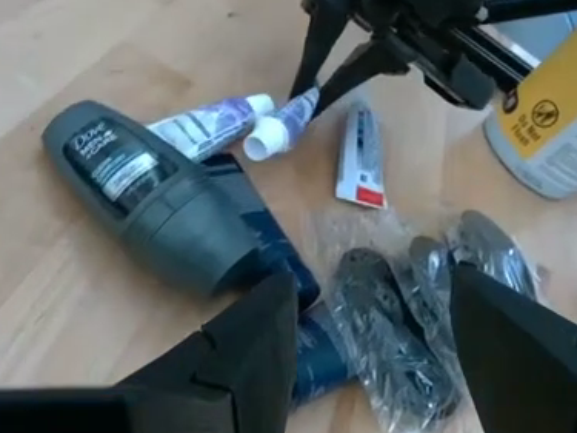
What distance along the pointing axis separates the jaws from the small white tube near <200, 131>?
A. 22 millimetres
B. 159 millimetres
C. 83 millimetres
D. 43 millimetres
B. 159 millimetres
The small white tube near <200, 131>, relative to the gripper: left side or right side?
A. right
B. left
B. left
